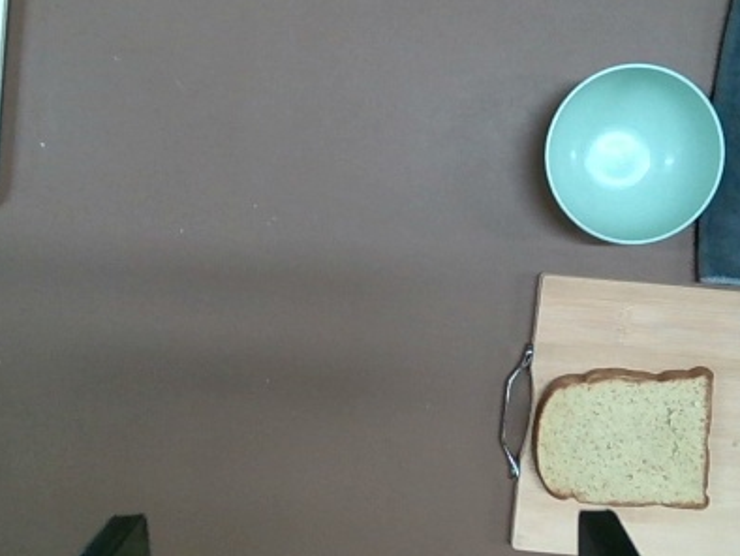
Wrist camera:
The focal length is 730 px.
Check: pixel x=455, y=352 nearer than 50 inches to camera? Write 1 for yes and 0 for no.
1
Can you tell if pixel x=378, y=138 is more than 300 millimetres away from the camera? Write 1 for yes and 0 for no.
1
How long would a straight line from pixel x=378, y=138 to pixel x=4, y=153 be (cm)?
30.9 centimetres
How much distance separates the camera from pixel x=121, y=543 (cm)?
13.9 centimetres
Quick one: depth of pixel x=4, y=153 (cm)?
61.3 centimetres
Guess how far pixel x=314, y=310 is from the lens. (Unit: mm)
610 millimetres
